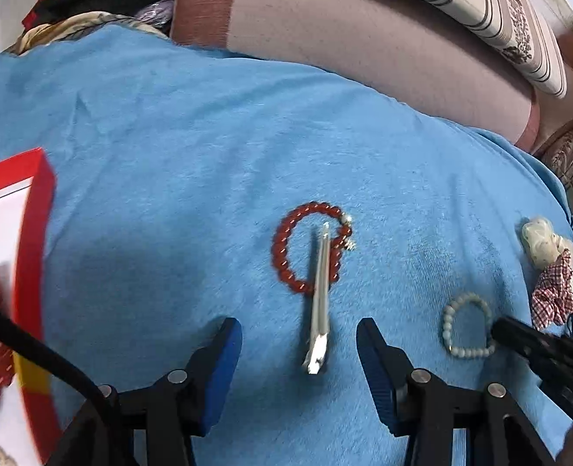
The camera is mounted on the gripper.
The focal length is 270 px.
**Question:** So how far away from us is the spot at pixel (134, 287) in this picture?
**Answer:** 0.120 m.

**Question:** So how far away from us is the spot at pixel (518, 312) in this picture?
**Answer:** 0.175 m.

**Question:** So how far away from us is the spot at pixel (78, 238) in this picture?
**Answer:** 0.125 m.

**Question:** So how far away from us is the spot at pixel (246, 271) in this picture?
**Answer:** 0.140 m.

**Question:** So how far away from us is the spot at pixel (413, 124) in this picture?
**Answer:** 0.306 m.

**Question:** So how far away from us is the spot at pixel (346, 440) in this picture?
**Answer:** 0.102 m.

